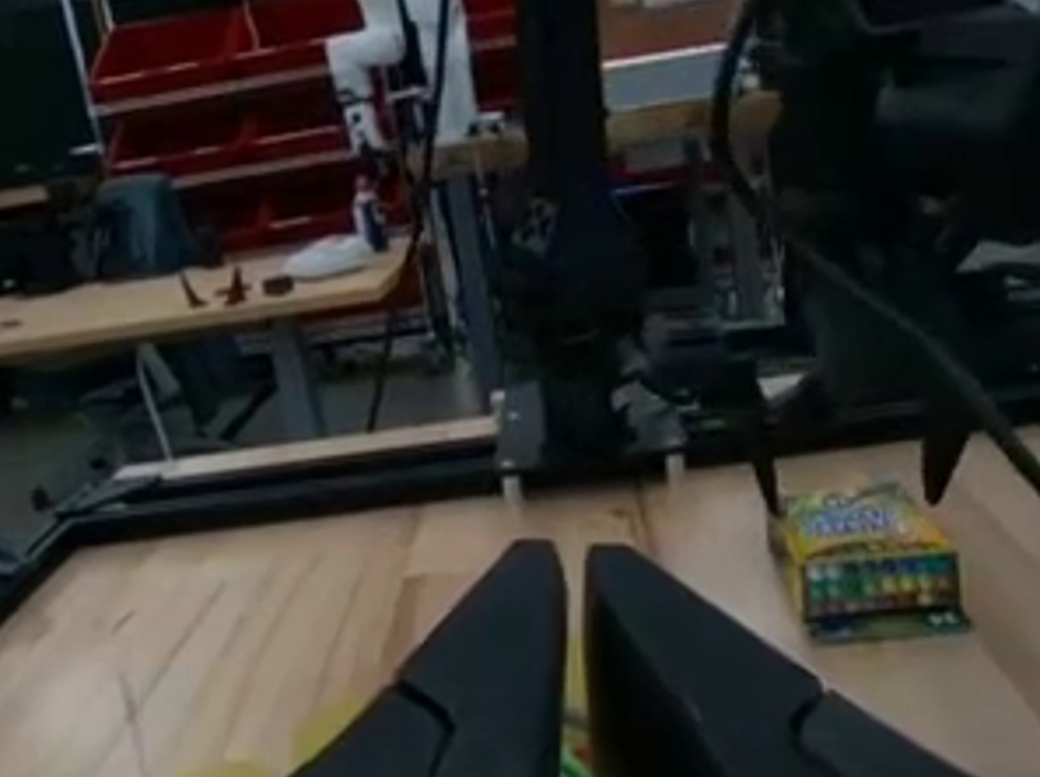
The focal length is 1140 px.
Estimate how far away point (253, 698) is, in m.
0.57
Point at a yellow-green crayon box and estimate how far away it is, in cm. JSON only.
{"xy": [870, 558], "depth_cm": 52.4}
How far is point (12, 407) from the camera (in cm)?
511.8
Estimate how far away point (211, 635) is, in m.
0.66
